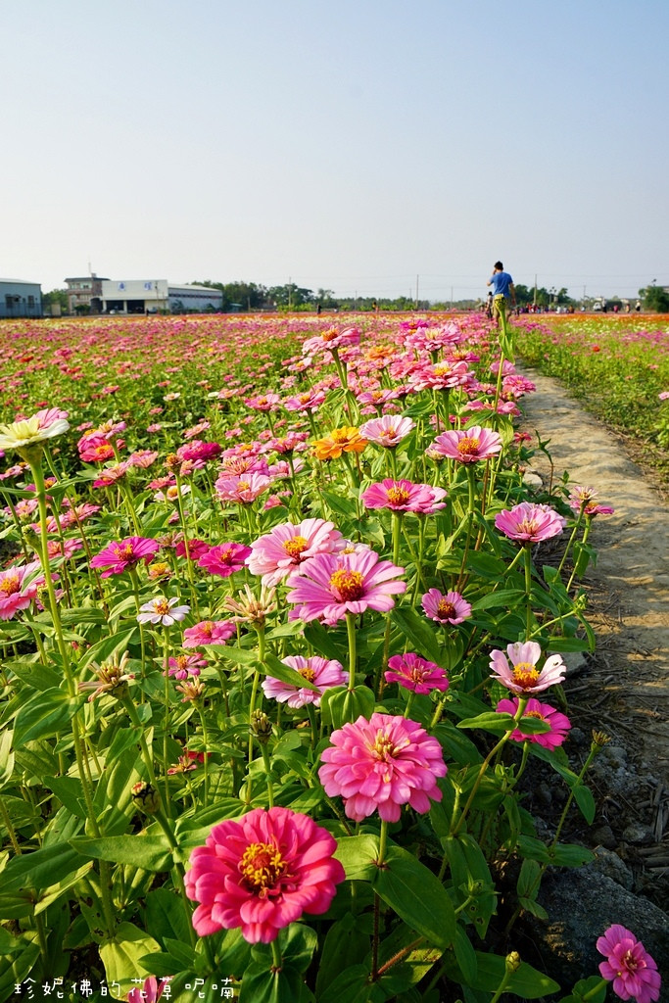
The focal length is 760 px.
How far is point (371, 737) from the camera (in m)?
0.414
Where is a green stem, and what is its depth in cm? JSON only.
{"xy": [488, 762], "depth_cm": 51.2}
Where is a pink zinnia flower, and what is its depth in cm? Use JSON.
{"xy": [262, 874], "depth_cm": 37.1}
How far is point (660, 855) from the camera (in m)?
0.746
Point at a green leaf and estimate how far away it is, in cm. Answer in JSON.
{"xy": [128, 849], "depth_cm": 47.7}
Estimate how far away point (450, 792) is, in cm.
57.8
